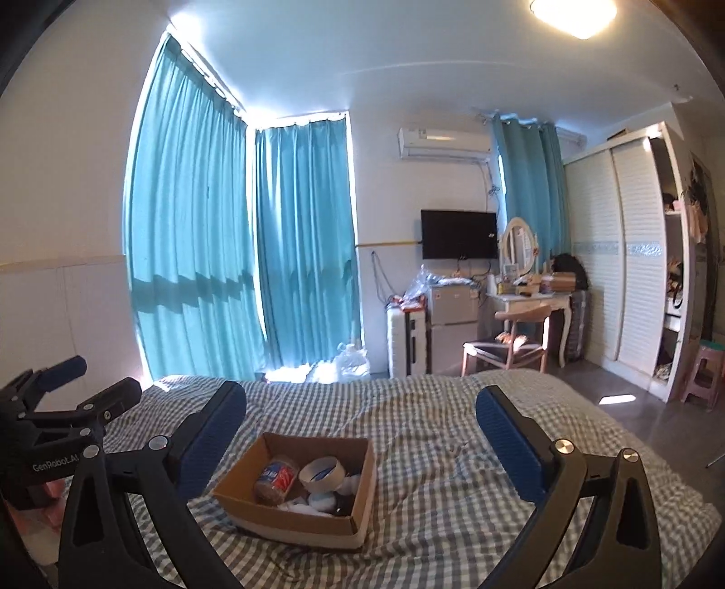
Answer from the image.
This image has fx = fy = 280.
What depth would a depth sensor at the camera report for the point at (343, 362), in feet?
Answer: 6.4 feet
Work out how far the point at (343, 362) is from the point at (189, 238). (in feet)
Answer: 4.3 feet
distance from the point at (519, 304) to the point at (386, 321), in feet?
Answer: 3.9 feet
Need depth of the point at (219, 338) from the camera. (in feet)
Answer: 5.5 feet
